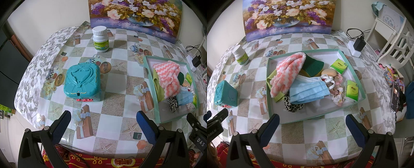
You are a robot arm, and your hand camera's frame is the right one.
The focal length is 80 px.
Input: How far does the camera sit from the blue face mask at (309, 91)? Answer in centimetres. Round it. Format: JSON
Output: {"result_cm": 17}
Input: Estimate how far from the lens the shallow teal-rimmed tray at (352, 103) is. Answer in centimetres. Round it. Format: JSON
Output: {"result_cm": 23}
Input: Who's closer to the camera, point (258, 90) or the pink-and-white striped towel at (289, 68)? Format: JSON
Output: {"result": "pink-and-white striped towel at (289, 68)"}
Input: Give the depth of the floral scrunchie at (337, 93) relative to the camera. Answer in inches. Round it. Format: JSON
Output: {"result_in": 9}
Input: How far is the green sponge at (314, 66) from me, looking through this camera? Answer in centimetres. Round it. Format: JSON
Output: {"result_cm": 24}
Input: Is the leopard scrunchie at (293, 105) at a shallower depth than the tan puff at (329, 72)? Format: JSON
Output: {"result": true}
